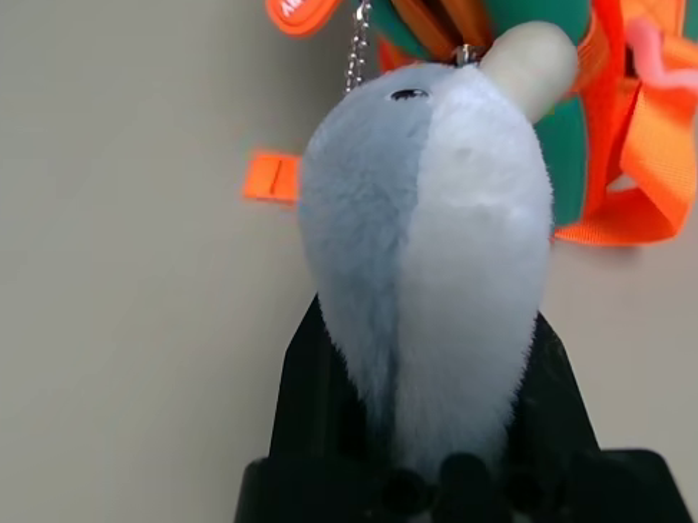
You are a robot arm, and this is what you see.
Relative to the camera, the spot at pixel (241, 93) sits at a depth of 0.291 m.
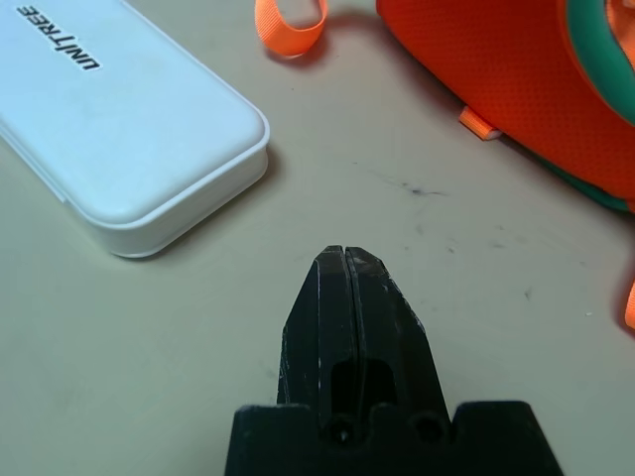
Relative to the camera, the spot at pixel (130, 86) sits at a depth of 0.179 m.
